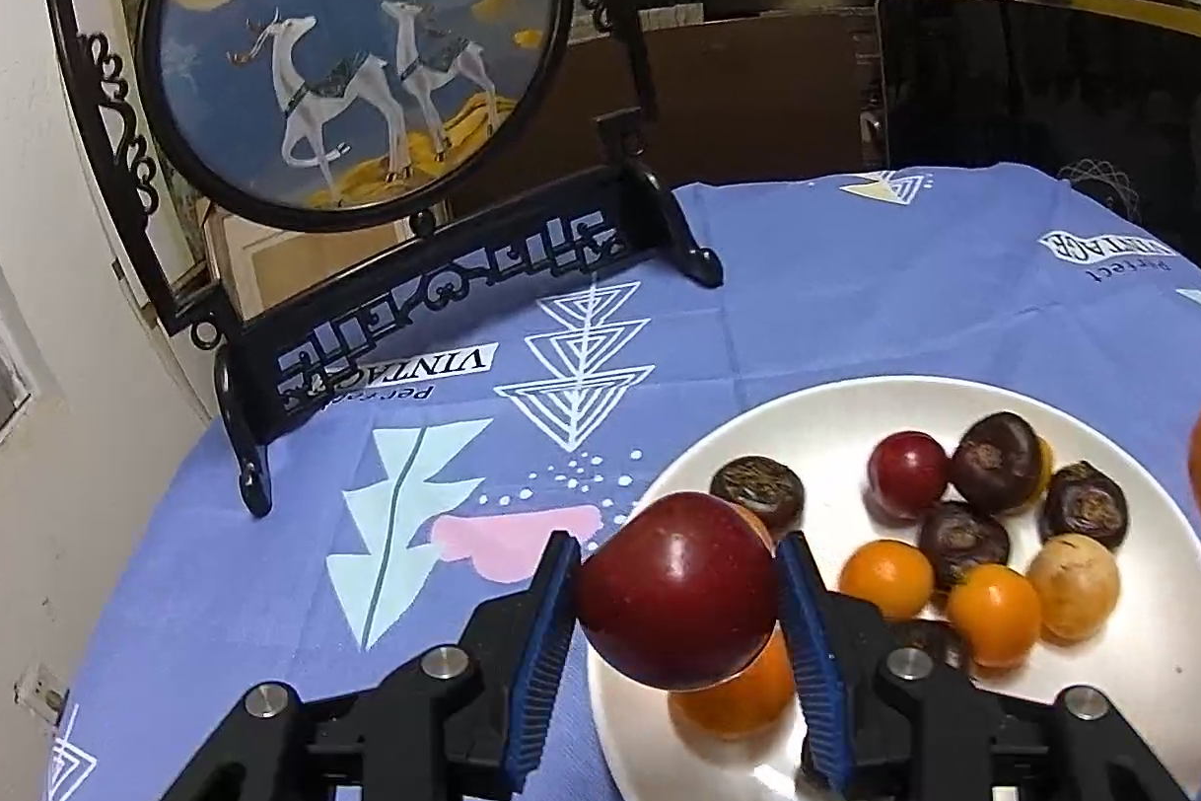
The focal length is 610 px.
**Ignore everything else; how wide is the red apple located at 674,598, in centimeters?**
A gripper closing on the red apple located at 674,598 needs an opening of about 3.7 cm.

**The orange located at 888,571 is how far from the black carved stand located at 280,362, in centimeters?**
As the crow flies, the black carved stand located at 280,362 to the orange located at 888,571 is 41.1 cm.

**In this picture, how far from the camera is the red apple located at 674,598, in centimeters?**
The depth of the red apple located at 674,598 is 10.2 cm.

